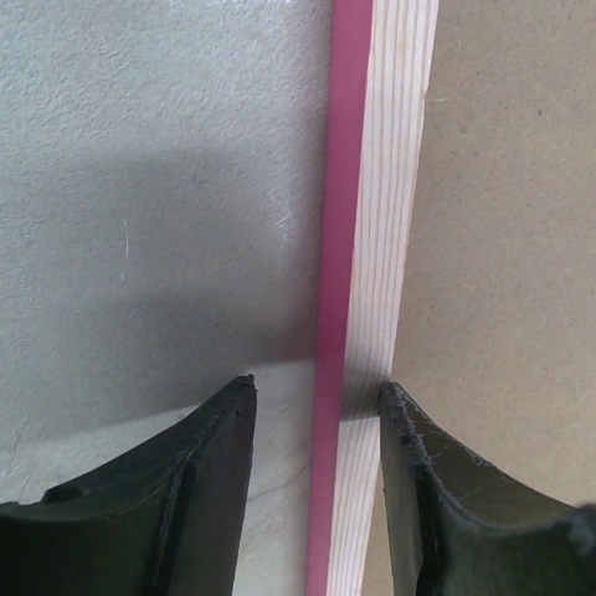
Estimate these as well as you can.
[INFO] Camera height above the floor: 5 in
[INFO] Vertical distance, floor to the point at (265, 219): 0 in
